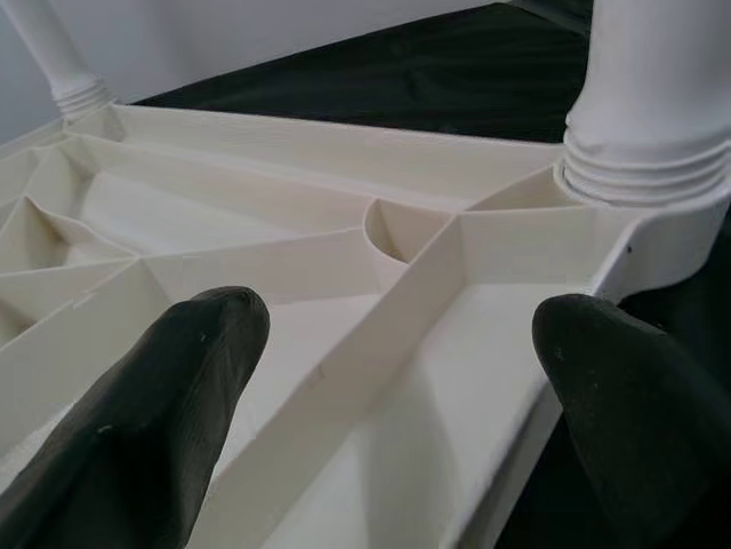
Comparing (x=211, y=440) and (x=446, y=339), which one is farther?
(x=446, y=339)

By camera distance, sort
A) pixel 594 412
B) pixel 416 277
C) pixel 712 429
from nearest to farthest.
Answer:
pixel 712 429 → pixel 594 412 → pixel 416 277

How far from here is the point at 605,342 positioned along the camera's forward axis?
0.253 feet

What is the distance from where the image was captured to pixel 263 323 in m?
0.10

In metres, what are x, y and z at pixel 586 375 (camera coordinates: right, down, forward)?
(0.040, 0.019, 0.082)

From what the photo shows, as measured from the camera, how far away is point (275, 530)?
12.6 centimetres

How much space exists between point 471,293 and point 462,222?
0.090ft

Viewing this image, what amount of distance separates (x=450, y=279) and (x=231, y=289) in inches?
3.90

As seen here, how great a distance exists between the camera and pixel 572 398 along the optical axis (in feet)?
0.29

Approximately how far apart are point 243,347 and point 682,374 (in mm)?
72

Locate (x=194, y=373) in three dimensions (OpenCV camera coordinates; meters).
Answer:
(-0.024, 0.015, 0.065)

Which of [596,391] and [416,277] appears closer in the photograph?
[596,391]

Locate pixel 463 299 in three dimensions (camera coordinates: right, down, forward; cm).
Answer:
(3.8, 1.2, 17.6)

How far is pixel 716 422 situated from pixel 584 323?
28 mm

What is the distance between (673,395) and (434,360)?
0.323ft

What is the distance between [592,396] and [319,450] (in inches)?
3.38

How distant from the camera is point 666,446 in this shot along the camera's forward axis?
63 millimetres

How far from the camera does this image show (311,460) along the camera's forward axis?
138mm

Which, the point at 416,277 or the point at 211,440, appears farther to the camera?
the point at 416,277

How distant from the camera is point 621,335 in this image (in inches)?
2.98

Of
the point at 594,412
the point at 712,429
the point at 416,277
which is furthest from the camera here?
the point at 416,277

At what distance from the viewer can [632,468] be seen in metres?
0.07

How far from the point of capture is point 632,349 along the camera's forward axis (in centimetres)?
7.2
